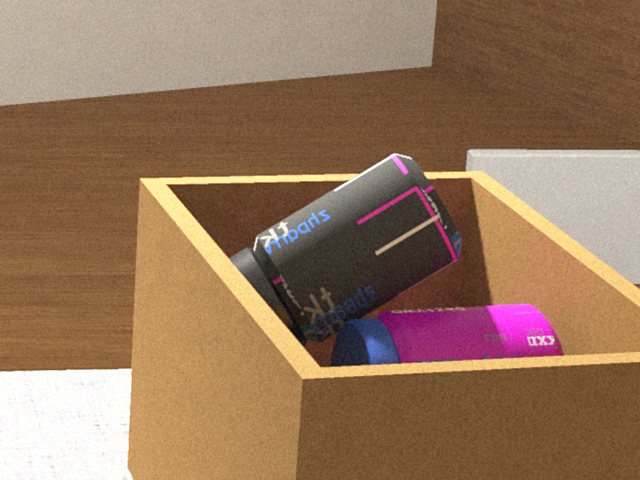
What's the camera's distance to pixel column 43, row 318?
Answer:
135.3 inches
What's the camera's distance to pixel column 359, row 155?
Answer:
176.7 inches
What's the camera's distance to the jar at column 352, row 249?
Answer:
42.8 inches
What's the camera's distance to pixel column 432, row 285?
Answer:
49.5 inches
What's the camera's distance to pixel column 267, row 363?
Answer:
38.4 inches
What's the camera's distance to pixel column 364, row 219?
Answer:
42.9 inches
